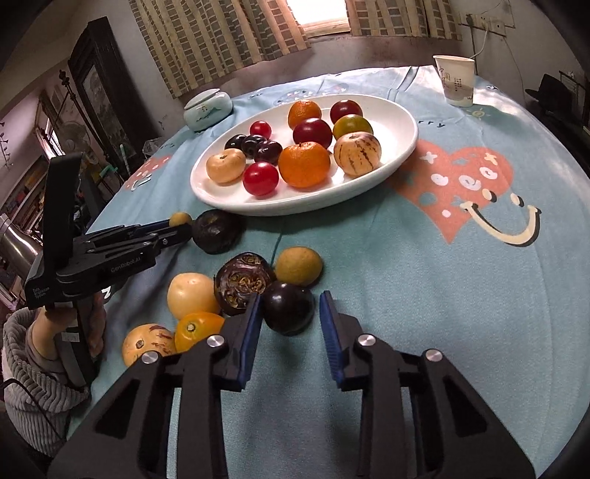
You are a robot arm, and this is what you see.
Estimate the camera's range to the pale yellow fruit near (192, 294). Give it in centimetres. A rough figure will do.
13 centimetres or so.
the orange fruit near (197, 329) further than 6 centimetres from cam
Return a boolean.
True
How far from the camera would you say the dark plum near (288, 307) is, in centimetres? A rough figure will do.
Depth: 12 centimetres.
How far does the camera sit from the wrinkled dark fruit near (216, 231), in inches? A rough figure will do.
Roughly 7 inches.
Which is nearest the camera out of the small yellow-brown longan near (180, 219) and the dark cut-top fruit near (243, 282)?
That would be the dark cut-top fruit.
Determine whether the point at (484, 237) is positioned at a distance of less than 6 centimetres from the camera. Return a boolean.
False
